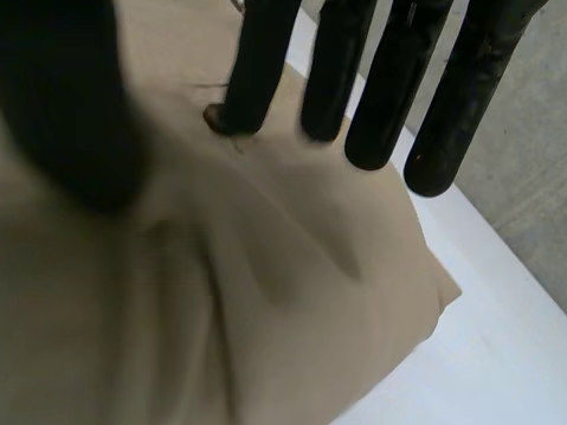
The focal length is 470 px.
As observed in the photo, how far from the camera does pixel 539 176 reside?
541 mm

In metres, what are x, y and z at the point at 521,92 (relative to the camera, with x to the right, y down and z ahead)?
(0.288, -0.145, 0.558)

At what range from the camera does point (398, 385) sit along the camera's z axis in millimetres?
232

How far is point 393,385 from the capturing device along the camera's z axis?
0.752 feet

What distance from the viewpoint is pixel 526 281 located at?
1.662 feet

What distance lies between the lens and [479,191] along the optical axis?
58.6 centimetres

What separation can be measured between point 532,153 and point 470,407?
1.273ft

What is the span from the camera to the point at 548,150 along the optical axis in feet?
1.76

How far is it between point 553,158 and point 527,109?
0.219 feet

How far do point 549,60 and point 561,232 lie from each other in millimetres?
201

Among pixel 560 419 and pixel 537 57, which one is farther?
pixel 537 57

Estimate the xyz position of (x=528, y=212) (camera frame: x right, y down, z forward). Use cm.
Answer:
(28.7, 0.0, 54.7)

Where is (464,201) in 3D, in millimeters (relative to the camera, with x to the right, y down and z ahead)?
(224, -13, 579)

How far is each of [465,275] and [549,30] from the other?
1.111ft

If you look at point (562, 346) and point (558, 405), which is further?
point (562, 346)

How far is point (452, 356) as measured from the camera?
11.22 inches

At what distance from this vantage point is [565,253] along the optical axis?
0.52 m

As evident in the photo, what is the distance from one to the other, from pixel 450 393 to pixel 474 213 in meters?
0.36

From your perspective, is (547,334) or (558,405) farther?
(547,334)

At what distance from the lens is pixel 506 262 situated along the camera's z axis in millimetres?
510

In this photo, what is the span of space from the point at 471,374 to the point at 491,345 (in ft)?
0.20
